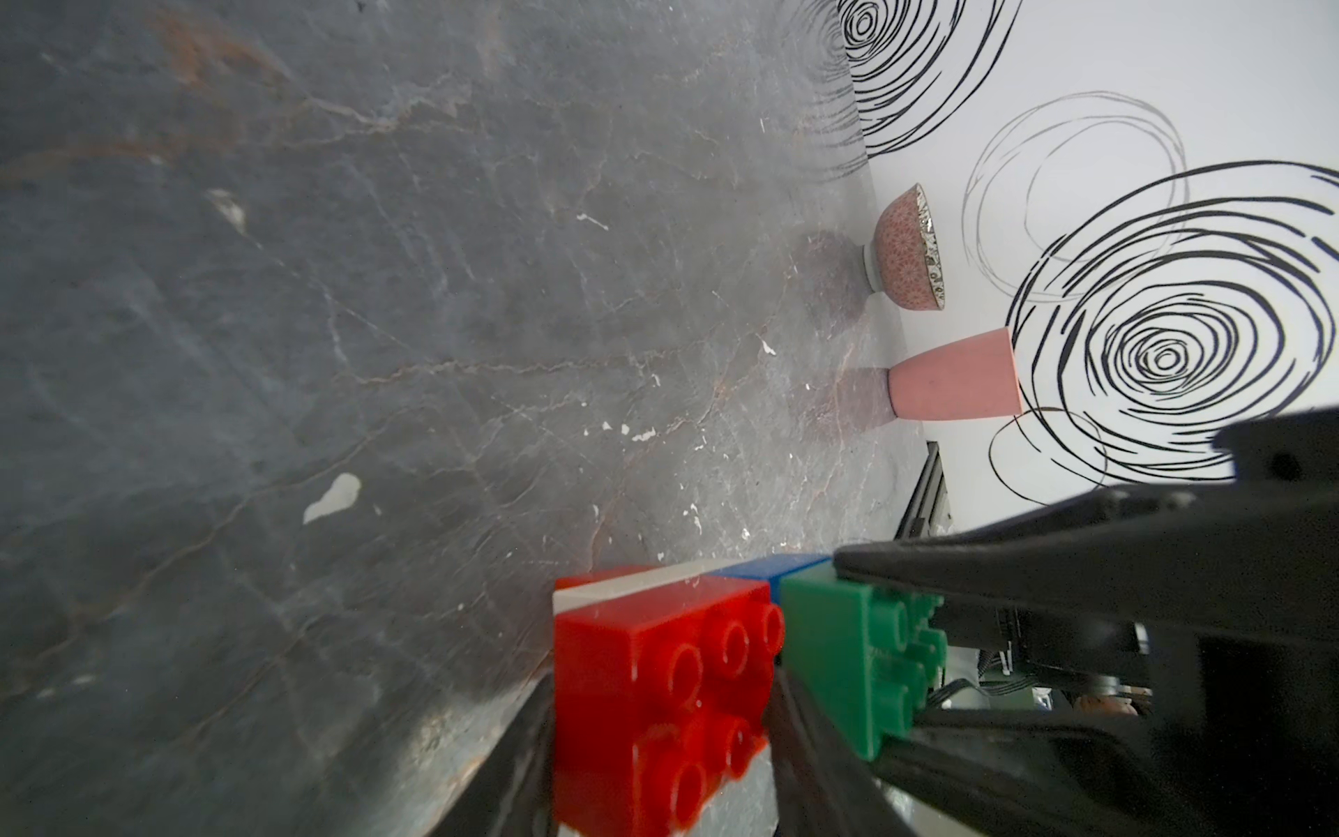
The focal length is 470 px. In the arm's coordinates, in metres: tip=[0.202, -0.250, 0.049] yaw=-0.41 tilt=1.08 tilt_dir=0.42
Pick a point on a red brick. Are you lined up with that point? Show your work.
Red brick: at (653, 651)
Spot straight below the gripper: (663, 688)
Error right in the picture ≈ -0.020 m
Error up in the picture ≈ 0.011 m
Picture right, in the arm's axes = (cos(yaw), sin(yaw)) = (cos(-0.41), sin(-0.41)) = (0.917, -0.399)
Picture up, in the arm's axes = (-sin(yaw), cos(yaw)) = (0.399, 0.917)
Move = error right × picture right + error up × picture up = -0.020 × (0.917, -0.399) + 0.011 × (0.399, 0.917) = (-0.014, 0.018) m
New position = tip + move = (0.202, -0.250) + (-0.014, 0.018) = (0.188, -0.232) m
Distance to move = √((-0.014)² + 0.018²) = 0.023 m
Lined up (within 0.02 m)? 0.023 ≥ 0.02, so no
